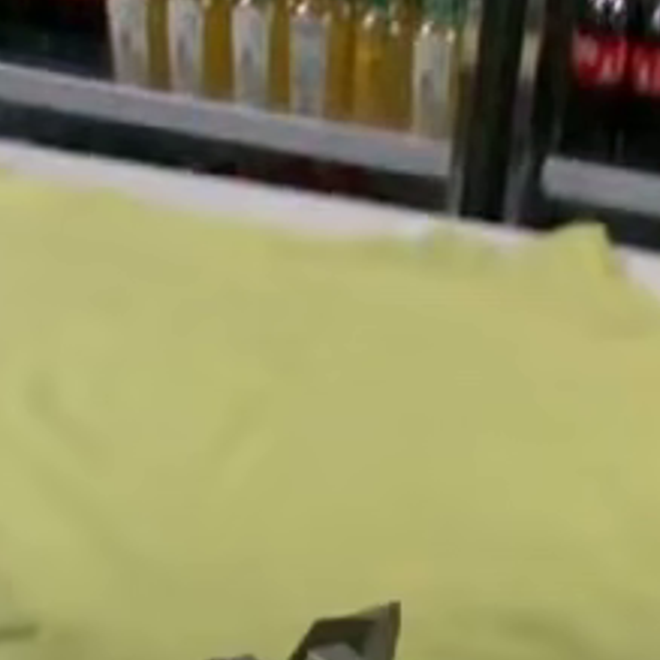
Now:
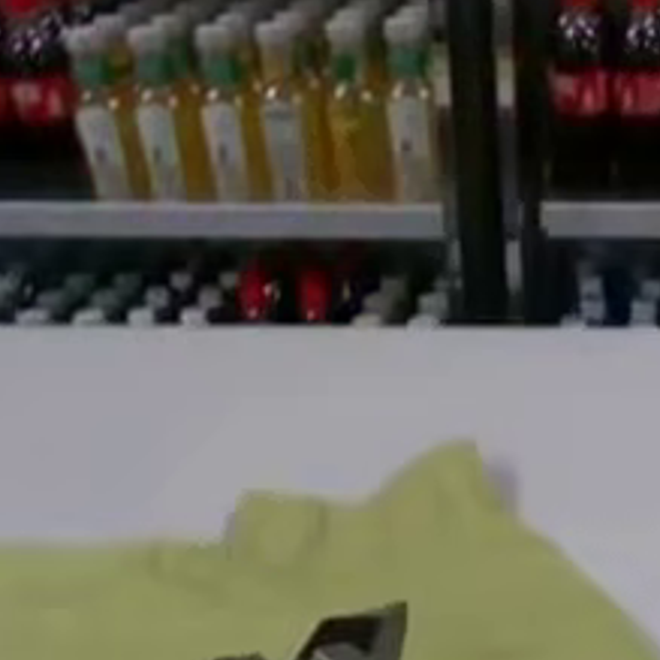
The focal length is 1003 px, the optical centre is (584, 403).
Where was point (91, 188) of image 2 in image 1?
[110, 68]
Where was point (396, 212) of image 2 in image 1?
[405, 144]
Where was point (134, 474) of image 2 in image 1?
[141, 278]
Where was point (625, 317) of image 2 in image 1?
hidden
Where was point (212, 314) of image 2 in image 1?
hidden
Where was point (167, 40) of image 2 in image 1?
out of view
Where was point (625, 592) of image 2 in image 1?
[591, 436]
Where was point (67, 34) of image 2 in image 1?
out of view
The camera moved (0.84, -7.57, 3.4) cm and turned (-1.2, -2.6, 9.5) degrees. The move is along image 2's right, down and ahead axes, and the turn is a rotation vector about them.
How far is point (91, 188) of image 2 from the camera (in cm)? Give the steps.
Same point in image 1: (110, 68)
Lens distortion: small
With the camera's turn undone = (110, 68) rotated by (1.2, 2.6, -9.5) degrees = (112, 130)
Disparity in y = 130 - 188 = -58 px
Pixels from centre = 130 - 403 = -273 px
Depth = (focal length * move down - pixels from centre * move ahead) / disparity = (1003 * (-7.57) - (-273) * 3.4) / (-58) = (-7592.71 - (-928.2)) / (-58) = -6664.51 / (-58) = 114.9 cm
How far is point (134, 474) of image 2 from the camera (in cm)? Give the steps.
Same point in image 1: (141, 278)
Lens distortion: small
With the camera's turn undone = (141, 278) rotated by (1.2, 2.6, -9.5) degrees = (177, 329)
Disparity in y = 329 - 474 = -145 px
Pixels from centre = 329 - 403 = -74 px
Depth = (focal length * move down - pixels from centre * move ahead) / disparity = (1003 * (-7.57) - (-74) * 3.4) / (-145) = (-7592.71 - (-251.6)) / (-145) = -7341.11 / (-145) = 50.6 cm
